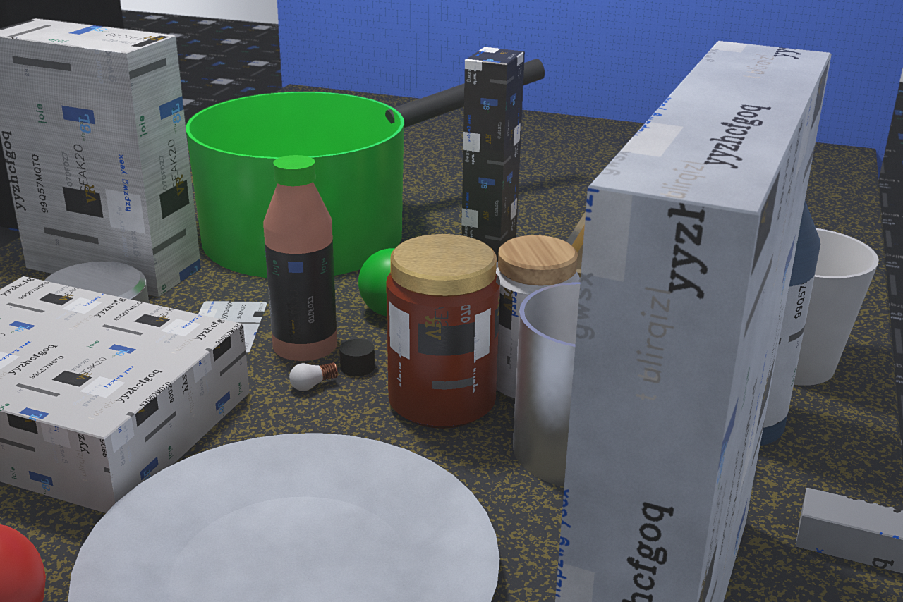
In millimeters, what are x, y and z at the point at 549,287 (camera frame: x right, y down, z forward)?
(65, -9, 688)

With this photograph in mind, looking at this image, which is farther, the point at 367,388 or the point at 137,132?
the point at 137,132

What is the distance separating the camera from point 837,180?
116.8cm

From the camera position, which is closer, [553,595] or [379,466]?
[553,595]

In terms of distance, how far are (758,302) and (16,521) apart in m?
0.470

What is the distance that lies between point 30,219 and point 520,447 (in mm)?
504

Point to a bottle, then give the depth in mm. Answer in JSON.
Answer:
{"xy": [300, 263], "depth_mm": 764}

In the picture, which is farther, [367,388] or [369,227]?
[369,227]

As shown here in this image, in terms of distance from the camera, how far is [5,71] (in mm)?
849

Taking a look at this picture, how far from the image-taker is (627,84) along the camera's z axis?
133.3 cm

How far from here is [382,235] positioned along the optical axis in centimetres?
95.5

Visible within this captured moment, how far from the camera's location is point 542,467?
0.668 m

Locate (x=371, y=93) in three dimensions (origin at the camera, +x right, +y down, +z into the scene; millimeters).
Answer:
(-112, -292, 1453)

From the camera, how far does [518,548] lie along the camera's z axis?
2.014 feet

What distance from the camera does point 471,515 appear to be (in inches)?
24.21

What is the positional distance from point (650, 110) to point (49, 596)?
99.1 cm

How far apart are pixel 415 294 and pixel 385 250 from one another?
0.589ft

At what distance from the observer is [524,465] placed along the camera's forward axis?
0.683 meters
